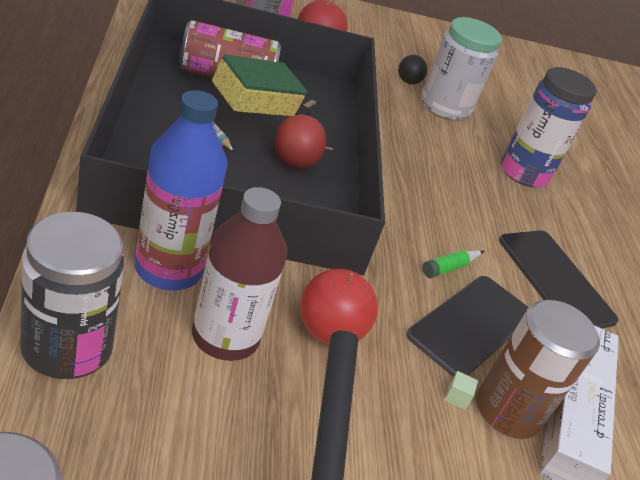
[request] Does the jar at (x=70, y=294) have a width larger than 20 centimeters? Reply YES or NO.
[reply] NO.
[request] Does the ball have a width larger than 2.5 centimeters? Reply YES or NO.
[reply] YES.
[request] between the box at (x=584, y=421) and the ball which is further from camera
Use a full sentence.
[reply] Of the box at (x=584, y=421) and the ball, the more remote from the camera is the ball.
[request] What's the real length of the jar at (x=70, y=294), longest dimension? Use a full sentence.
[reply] The span of the jar at (x=70, y=294) along its longest direction is 13.6 centimeters.
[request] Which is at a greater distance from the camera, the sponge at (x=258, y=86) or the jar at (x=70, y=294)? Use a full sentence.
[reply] Between the sponge at (x=258, y=86) and the jar at (x=70, y=294), the object deeper in the scene is the sponge.
